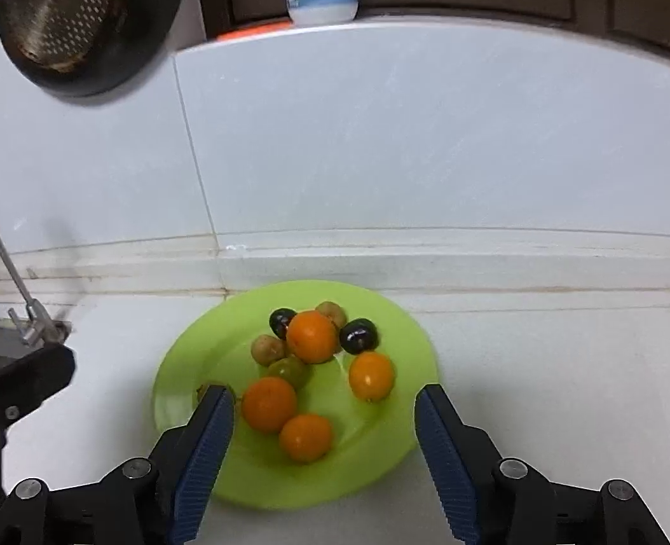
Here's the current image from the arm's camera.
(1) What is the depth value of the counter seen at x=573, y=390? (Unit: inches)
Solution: From where the picture was taken, the counter seen at x=573, y=390 is about 10.2 in away.
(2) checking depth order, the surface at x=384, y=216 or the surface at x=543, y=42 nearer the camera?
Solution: Comparing the surface at x=384, y=216 with the surface at x=543, y=42, the nearer to the camera is the surface at x=543, y=42.
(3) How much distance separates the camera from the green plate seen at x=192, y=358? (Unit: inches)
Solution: Seen from the camera, the green plate seen at x=192, y=358 lies at a depth of 12.0 in.
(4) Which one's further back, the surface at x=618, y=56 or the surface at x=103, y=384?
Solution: Depth comparison of the surface at x=618, y=56 and the surface at x=103, y=384: the farther is the surface at x=103, y=384.
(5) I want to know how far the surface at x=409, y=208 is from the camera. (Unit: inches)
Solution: The camera is separated from the surface at x=409, y=208 by 13.5 in.
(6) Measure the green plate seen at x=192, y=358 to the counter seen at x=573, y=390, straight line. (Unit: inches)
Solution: The distance separating the green plate seen at x=192, y=358 and the counter seen at x=573, y=390 is roughly 12.3 in.
